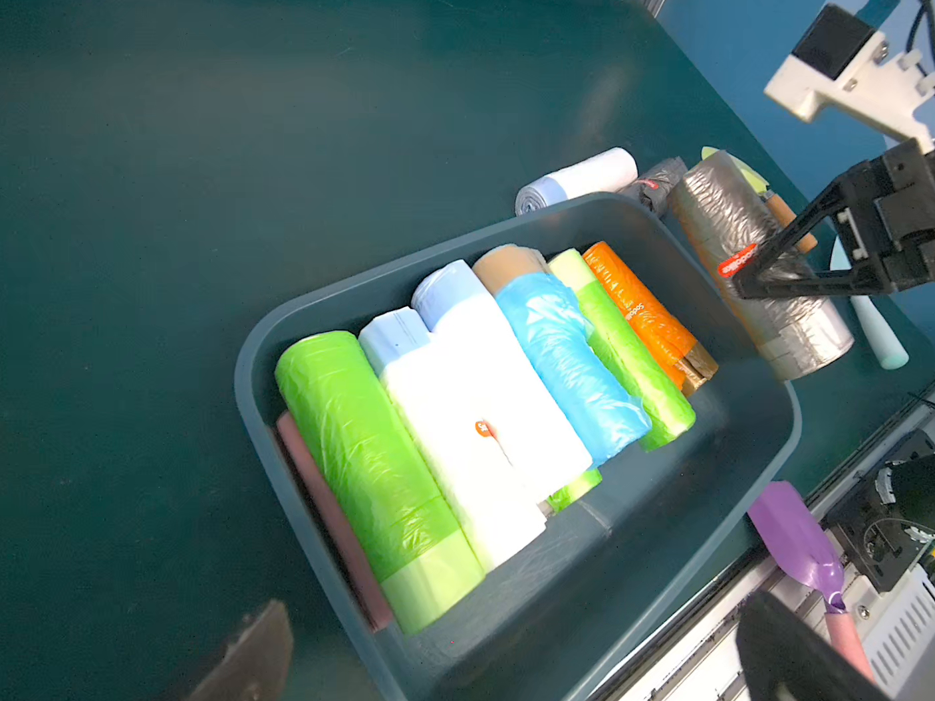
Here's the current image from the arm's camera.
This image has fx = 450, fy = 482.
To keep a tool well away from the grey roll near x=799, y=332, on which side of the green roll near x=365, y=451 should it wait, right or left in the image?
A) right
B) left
B
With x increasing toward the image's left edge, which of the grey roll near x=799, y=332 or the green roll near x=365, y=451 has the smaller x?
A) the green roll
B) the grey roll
B
